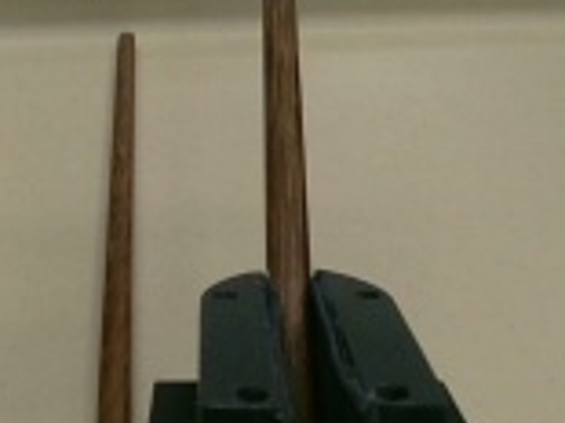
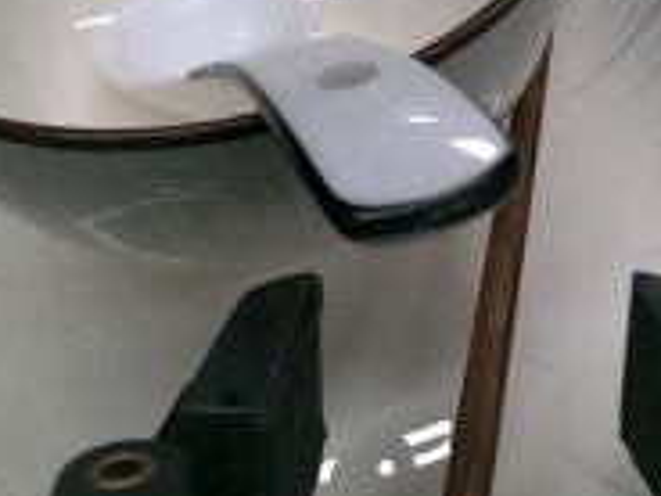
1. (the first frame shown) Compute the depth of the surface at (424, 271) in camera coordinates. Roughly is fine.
Approx. 190mm.
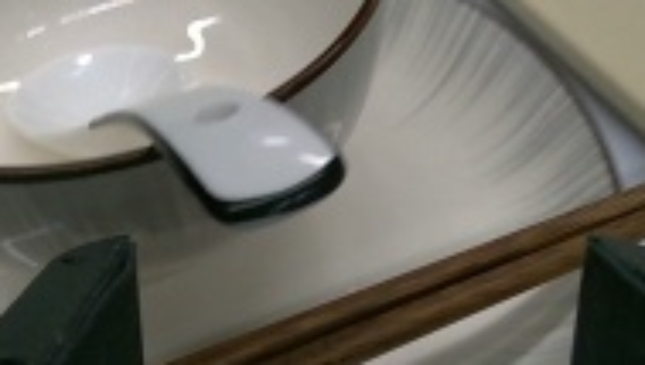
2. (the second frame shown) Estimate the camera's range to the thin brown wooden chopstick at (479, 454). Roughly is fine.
Approx. 130mm.
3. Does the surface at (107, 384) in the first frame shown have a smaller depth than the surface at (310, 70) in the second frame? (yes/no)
No.
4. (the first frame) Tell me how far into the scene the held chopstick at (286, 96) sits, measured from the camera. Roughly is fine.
Approx. 126mm.
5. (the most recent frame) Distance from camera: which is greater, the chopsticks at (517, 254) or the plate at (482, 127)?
The plate.
